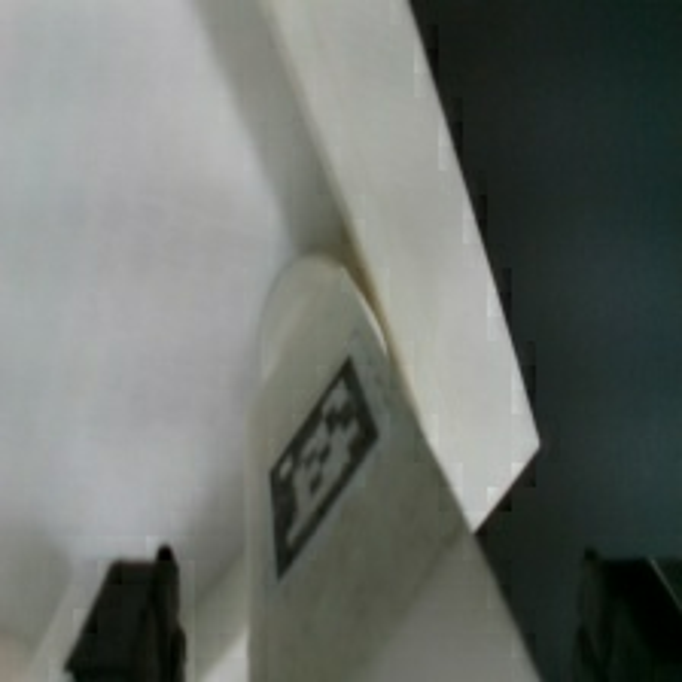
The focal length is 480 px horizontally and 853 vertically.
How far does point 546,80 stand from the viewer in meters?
0.148

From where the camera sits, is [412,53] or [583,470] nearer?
[412,53]

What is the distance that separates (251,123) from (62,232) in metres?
0.052

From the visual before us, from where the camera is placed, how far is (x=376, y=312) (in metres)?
0.125

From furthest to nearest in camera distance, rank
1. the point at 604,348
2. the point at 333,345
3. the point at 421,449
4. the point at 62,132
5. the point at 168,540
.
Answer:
the point at 604,348 → the point at 168,540 → the point at 62,132 → the point at 333,345 → the point at 421,449

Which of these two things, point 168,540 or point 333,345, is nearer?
point 333,345

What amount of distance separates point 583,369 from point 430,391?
72 mm

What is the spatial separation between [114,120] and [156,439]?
0.167 feet

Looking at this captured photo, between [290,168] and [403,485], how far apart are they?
0.085 m

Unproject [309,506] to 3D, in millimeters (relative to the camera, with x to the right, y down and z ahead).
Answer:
(-6, 15, 76)

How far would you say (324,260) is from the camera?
136 mm

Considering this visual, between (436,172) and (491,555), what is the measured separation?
3.56 inches

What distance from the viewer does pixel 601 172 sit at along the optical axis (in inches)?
6.17

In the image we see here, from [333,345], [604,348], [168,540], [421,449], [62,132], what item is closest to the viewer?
[421,449]

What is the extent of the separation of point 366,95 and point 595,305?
99 millimetres

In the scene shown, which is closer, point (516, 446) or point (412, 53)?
point (412, 53)

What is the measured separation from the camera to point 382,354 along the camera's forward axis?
0.268ft

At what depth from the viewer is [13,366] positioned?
12.9 centimetres

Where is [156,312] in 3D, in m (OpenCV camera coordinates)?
(-0.053, -0.004, 0.135)

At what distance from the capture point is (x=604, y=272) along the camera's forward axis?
163 millimetres

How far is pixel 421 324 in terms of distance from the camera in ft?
0.403

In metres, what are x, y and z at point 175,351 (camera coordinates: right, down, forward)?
(-0.049, 0.003, 0.137)

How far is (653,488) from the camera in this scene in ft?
0.594
